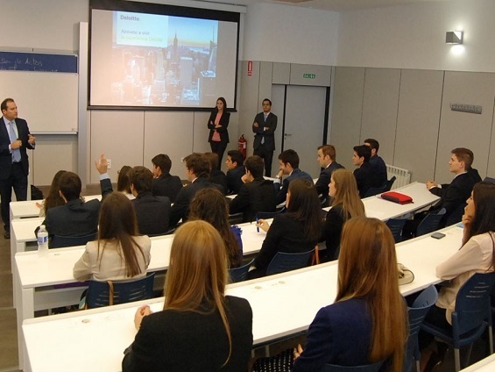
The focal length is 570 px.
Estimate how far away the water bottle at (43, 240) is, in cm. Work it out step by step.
Edge pixels: (41, 224), (43, 252)
Real size ≈ 18.4 cm
Apparent size = √((43 − 41)² + (252 − 224)²) = 28 px
Distance = focal length × real size / apparent size = 570 × 18.4 / 28 = 374.6 cm
